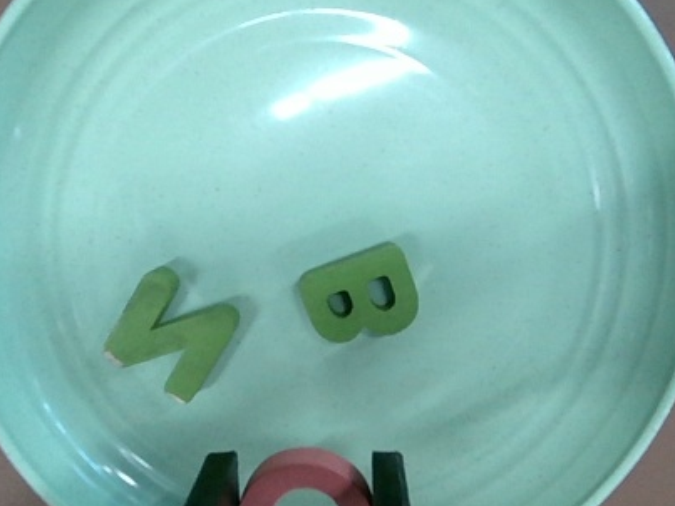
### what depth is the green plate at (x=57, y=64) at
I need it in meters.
roughly 0.168 m

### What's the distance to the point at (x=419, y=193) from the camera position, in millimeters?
roughly 184 mm

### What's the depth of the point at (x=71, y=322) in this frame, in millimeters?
roughly 186 mm

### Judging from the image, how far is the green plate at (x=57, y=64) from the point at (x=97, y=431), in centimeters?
roughly 10.2 cm

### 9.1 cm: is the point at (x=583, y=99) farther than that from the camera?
yes

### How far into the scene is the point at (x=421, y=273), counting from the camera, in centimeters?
roughly 18.8 cm

